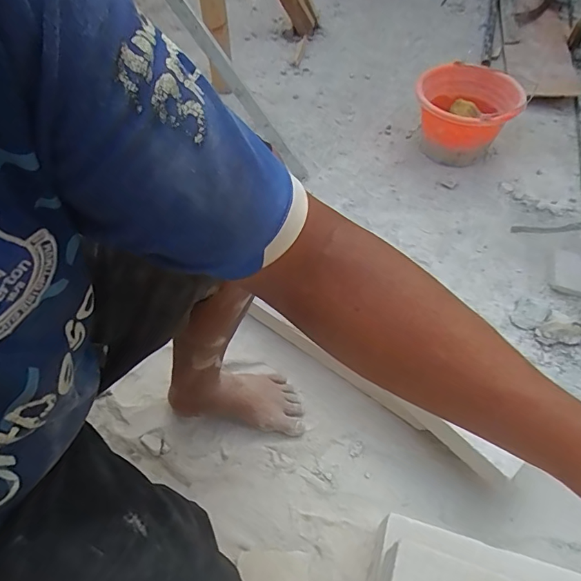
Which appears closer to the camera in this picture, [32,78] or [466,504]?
[32,78]

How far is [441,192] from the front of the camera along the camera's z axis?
111.5cm

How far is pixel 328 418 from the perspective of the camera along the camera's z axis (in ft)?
2.497

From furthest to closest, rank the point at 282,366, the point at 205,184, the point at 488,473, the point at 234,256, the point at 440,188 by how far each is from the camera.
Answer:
1. the point at 440,188
2. the point at 282,366
3. the point at 488,473
4. the point at 234,256
5. the point at 205,184

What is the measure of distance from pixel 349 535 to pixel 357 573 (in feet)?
0.158

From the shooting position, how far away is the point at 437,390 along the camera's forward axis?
298mm

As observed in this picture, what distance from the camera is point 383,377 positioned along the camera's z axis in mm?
314

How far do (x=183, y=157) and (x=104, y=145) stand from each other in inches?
1.44

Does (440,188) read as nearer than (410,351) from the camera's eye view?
No

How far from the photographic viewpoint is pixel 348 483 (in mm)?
697

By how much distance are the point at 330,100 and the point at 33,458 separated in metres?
1.361

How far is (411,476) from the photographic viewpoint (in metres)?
0.699

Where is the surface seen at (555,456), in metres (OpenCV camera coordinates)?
(0.164, 0.103, 0.276)

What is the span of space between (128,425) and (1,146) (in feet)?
2.133

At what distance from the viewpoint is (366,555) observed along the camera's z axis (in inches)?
24.47

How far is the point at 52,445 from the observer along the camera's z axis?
14.01 inches

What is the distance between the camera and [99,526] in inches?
13.68

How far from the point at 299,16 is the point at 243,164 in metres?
1.760

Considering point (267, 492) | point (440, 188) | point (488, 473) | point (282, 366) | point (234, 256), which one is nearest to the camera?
point (234, 256)

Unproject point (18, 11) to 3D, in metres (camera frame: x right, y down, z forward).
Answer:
(-0.101, -0.104, 0.166)

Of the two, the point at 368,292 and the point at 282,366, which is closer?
the point at 368,292

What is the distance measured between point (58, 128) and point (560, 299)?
95.6 cm

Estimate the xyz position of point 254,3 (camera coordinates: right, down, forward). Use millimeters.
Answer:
(-166, -1312, 2038)
